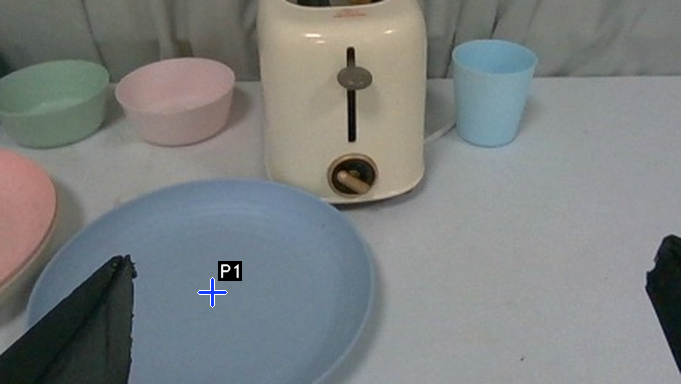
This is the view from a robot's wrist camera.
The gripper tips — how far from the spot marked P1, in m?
approx. 0.366 m
